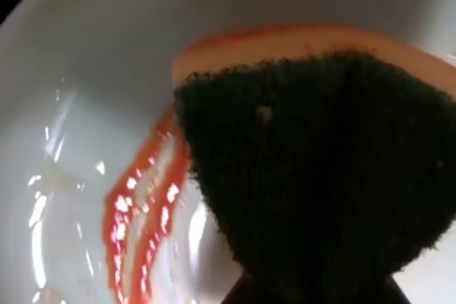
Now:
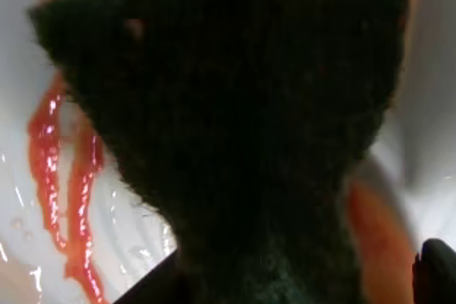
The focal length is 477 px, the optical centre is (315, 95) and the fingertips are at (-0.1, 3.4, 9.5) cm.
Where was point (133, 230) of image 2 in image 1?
[189, 286]
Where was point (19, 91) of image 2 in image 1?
[101, 168]
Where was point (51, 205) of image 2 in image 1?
[117, 268]
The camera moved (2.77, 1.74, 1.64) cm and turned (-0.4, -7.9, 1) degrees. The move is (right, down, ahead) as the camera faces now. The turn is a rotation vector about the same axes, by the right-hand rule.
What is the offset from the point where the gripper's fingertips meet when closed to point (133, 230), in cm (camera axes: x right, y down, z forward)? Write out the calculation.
In image 1: (189, 286)
Lens distortion: small
Without the rotation = (189, 286) rotated by (0.4, 7.9, -1) degrees = (261, 279)
Parallax in x = 261 - 133 = 128 px
Pixels from centre = 261 - 315 = -54 px
Depth = (focal length · move right - pixels from centre · move ahead) / parallax = (477 · 2.77 - (-54) · 1.64) / 128 = (1321.29 - (-88.56)) / 128 = 1409.85 / 128 = 11.0 cm
Right of the camera = (x - centre x) · depth / focal length = (133 - 315) · 11.0 / 477 = -4.2 cm
Down from the camera = (y - centre y) · depth / focal length = (230 - 95) · 11.0 / 477 = 3.1 cm
From the fingertips = (right, down, depth) - fingertips = (-4.2, 3.1, 11.0) - (-0.1, 3.4, 9.5) = (-4.1, -0.3, 1.5) cm
Between the fingers? maybe
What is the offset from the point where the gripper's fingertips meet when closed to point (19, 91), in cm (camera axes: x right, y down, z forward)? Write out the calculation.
In image 1: (101, 168)
Lens distortion: small
Without the rotation = (101, 168) rotated by (0.4, 7.9, -1) degrees = (177, 164)
Parallax in x = 177 - 19 = 158 px
Pixels from centre = 177 - 315 = -138 px
Depth = (focal length · move right - pixels from centre · move ahead) / parallax = (477 · 2.77 - (-138) · 1.64) / 158 = (1321.29 - (-226.32)) / 158 = 1547.61 / 158 = 9.8 cm
Right of the camera = (x - centre x) · depth / focal length = (19 - 315) · 9.8 / 477 = -6.1 cm
Down from the camera = (y - centre y) · depth / focal length = (91 - 95) · 9.8 / 477 = -0.1 cm
From the fingertips = (right, down, depth) - fingertips = (-6.1, -0.1, 9.8) - (-0.1, 3.4, 9.5) = (-6.0, -3.5, 0.3) cm
Between the fingers? no
